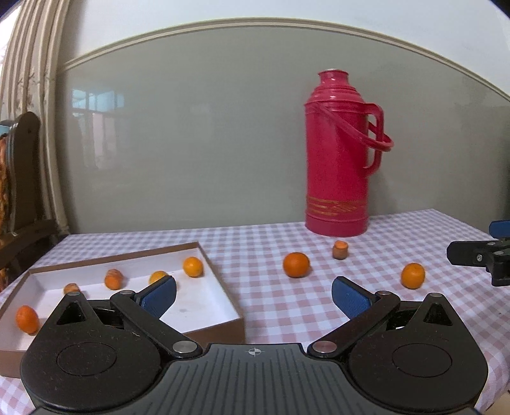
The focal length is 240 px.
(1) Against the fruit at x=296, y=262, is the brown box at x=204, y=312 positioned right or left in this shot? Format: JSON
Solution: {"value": "left"}
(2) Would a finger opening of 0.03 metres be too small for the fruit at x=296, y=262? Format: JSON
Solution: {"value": true}
